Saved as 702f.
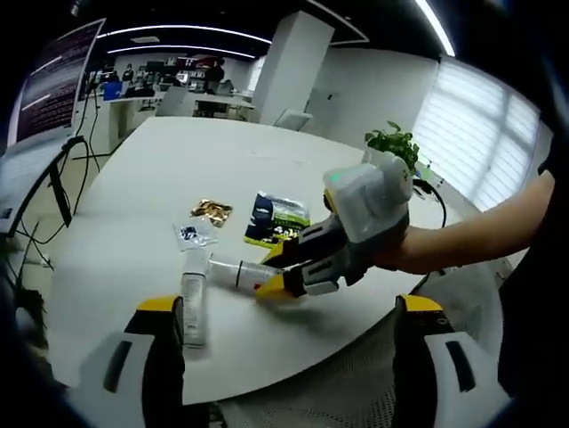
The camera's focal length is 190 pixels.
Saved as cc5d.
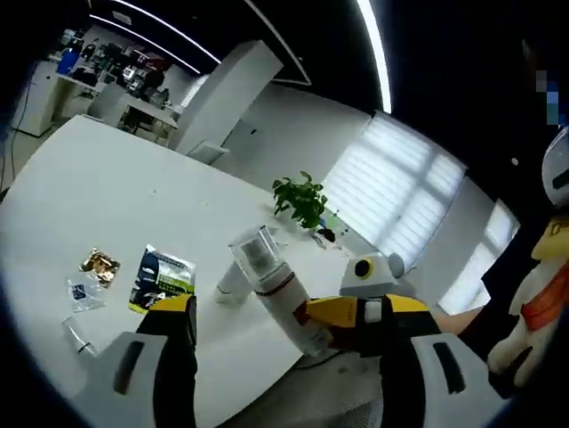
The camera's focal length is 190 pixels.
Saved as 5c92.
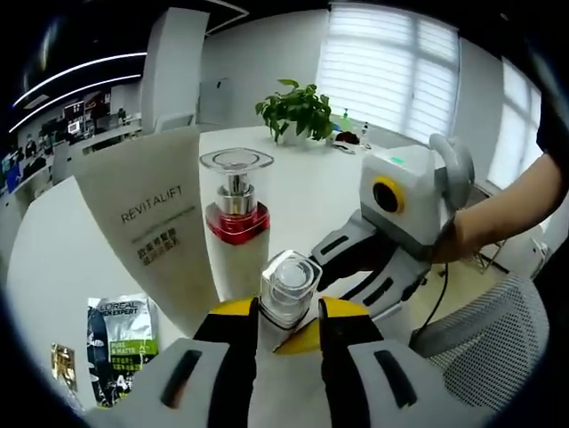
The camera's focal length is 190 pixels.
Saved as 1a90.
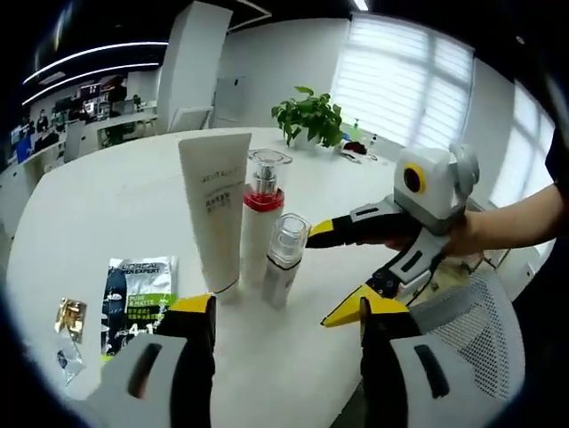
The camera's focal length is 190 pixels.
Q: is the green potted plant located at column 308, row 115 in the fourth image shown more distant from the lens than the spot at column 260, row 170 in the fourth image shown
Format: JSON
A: {"answer": true}
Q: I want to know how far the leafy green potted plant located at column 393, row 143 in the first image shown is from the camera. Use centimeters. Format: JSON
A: {"answer_cm": 92.3}
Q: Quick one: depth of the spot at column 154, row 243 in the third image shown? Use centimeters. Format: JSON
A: {"answer_cm": 6.8}
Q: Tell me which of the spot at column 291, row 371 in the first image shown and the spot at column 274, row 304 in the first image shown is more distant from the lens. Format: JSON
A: {"answer": "spot at column 274, row 304 in the first image shown"}
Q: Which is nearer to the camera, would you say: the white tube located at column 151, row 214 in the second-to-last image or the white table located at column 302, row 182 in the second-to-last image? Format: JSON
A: {"answer": "white tube"}
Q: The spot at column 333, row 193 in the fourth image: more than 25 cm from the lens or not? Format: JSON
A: {"answer": true}
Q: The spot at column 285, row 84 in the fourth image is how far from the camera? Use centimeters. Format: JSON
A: {"answer_cm": 227.4}
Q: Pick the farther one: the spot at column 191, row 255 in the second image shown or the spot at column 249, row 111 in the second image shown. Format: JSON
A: {"answer": "spot at column 249, row 111 in the second image shown"}
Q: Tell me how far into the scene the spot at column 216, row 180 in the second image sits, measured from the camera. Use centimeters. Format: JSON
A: {"answer_cm": 106.0}
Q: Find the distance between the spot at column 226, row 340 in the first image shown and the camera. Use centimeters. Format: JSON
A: {"answer_cm": 16.4}
